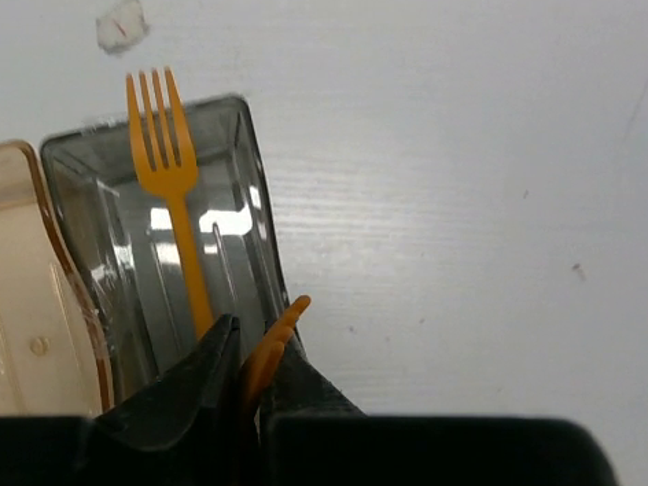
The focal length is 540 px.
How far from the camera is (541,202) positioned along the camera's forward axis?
295 millimetres

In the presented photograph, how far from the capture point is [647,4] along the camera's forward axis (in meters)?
0.309

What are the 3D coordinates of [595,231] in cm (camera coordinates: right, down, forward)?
(14.3, -0.6, 30.0)

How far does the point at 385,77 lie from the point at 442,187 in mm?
64

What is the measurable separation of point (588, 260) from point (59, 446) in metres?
0.309

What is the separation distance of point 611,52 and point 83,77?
27.5 centimetres

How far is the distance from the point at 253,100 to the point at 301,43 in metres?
0.038

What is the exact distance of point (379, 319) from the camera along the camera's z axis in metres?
0.278

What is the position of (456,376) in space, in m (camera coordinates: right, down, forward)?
(0.068, 0.070, 0.284)

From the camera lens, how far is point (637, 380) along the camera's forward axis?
0.987 ft

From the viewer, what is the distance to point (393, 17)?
0.286m

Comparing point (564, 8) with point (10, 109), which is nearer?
point (10, 109)

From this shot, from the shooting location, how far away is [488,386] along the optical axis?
0.940 ft

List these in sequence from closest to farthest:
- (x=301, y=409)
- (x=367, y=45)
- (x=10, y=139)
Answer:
(x=301, y=409) < (x=10, y=139) < (x=367, y=45)

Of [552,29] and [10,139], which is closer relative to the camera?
[10,139]

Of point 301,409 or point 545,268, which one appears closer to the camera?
point 301,409

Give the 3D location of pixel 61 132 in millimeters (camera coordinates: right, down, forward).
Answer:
(-128, -54, 254)

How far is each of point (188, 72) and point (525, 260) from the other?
0.650 feet

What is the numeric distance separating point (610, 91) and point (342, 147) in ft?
0.487

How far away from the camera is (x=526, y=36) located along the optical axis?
0.297m

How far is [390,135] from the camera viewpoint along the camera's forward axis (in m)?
0.283

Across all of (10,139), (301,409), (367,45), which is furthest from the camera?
(367,45)

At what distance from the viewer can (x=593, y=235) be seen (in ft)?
0.983
